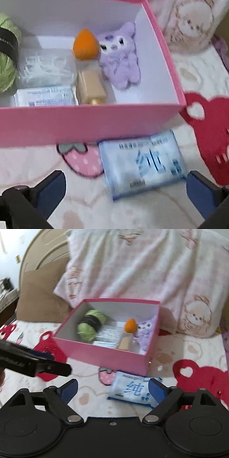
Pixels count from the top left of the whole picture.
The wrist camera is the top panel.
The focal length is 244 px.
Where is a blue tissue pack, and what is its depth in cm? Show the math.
Position in the image: (143, 164)
Opposite edges: (137, 138), (150, 190)
Size in pixels = √((150 − 137)² + (190 − 138)²) = 54 px
Real size ≈ 7.8 cm
Depth = focal length × real size ÷ size in pixels = 244 × 7.8 ÷ 54 = 35.2 cm
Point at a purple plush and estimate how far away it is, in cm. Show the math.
Position in the image: (121, 60)
Opposite edges: (99, 59), (136, 54)
Size in pixels = √((136 − 99)² + (59 − 54)²) = 37 px
Real size ≈ 6.2 cm
Depth = focal length × real size ÷ size in pixels = 244 × 6.2 ÷ 37 = 40.9 cm
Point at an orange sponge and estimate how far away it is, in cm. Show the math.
Position in the image: (85, 44)
Opposite edges: (72, 47), (97, 42)
Size in pixels = √((97 − 72)² + (47 − 42)²) = 25 px
Real size ≈ 4.1 cm
Depth = focal length × real size ÷ size in pixels = 244 × 4.1 ÷ 25 = 40.0 cm
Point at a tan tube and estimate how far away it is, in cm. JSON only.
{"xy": [90, 84], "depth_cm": 35.1}
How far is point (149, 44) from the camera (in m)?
0.371
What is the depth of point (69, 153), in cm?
32.6
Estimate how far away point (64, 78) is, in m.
0.350
